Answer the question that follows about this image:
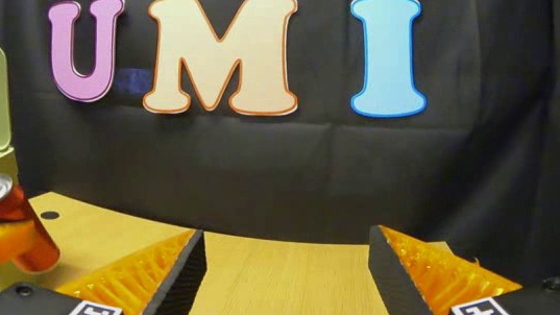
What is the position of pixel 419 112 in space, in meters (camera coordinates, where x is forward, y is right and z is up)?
(0.693, 0.312, 0.104)

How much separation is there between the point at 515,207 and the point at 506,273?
270 mm

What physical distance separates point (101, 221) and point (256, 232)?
40.0cm

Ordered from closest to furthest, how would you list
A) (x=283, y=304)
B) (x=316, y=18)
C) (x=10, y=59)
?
(x=283, y=304) → (x=316, y=18) → (x=10, y=59)

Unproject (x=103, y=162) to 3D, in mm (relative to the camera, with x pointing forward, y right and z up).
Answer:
(812, -469, -38)

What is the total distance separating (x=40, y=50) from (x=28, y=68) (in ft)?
0.250

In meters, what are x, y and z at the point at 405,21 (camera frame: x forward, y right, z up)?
(0.648, 0.284, 0.333)

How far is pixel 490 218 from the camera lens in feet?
2.462

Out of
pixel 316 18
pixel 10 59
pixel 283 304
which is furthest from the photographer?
pixel 10 59

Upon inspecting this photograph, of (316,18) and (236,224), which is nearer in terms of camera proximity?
(316,18)

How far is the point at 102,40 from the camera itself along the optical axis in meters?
0.718

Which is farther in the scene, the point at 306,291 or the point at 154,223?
the point at 154,223

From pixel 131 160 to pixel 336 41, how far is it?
1.973ft

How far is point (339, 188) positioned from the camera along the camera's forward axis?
0.759 metres

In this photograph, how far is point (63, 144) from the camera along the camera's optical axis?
2.670 ft

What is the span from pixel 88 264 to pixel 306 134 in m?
0.581

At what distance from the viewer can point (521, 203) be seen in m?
0.732

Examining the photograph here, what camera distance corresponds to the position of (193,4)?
0.687m

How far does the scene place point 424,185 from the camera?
0.737m

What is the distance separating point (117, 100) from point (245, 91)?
1.107 ft

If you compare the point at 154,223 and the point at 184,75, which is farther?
the point at 154,223

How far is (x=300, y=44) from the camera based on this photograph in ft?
2.264

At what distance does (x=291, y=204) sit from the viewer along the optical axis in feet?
2.571
